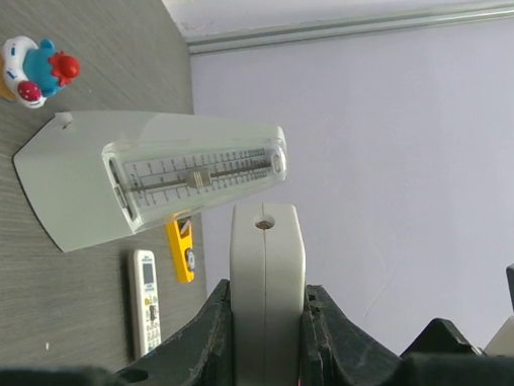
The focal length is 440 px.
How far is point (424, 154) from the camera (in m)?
0.885
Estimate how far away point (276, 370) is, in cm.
12.0
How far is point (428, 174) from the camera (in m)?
0.882
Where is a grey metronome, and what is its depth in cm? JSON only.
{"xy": [147, 179], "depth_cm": 35.2}
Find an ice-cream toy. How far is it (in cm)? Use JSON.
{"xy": [15, 72], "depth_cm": 25.7}
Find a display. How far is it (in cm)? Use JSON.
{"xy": [148, 269], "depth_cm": 50.4}
